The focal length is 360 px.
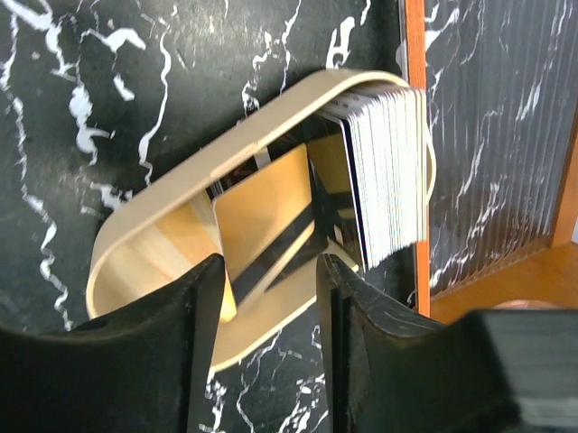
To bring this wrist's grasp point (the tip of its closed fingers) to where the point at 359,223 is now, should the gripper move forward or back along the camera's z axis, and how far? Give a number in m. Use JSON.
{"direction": "forward", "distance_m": 0.025}

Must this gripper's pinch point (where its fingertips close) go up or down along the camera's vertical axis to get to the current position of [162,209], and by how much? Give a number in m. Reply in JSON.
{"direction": "up", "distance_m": 0.021}

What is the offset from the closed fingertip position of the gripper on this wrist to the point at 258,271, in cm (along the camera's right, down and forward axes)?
(-1.0, 1.3, 5.5)

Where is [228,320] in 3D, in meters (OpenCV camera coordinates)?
(-0.037, 0.062, 0.217)

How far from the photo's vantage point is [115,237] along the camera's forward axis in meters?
0.149

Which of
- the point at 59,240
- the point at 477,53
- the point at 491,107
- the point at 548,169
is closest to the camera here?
the point at 59,240

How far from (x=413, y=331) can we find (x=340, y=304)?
0.119 feet

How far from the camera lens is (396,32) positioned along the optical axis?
7.97 inches

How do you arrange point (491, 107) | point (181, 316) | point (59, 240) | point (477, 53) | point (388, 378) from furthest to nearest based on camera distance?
1. point (491, 107)
2. point (477, 53)
3. point (59, 240)
4. point (181, 316)
5. point (388, 378)

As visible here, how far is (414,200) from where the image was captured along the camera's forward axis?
0.600 ft

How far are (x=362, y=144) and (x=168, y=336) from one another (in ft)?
0.369

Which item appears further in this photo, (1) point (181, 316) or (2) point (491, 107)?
(2) point (491, 107)

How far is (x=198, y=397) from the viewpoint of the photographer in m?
0.105

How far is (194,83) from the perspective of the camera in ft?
0.561

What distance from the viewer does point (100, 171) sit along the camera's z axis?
171mm

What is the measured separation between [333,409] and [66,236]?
0.152m

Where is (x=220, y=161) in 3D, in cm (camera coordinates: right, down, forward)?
(-3.0, -2.5, 15.5)

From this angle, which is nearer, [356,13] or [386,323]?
[386,323]

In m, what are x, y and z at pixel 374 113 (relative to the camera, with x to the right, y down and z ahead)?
(0.036, -0.045, 0.150)

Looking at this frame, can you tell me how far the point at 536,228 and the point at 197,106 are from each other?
343 mm

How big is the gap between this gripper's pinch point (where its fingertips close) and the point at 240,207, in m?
0.039

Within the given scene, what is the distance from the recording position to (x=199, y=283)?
0.106m

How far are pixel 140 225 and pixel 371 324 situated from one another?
0.110m

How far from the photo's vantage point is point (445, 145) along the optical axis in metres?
0.257

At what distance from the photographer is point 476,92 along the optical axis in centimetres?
24.6

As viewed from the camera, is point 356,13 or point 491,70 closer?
point 356,13

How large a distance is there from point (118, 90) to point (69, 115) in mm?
24
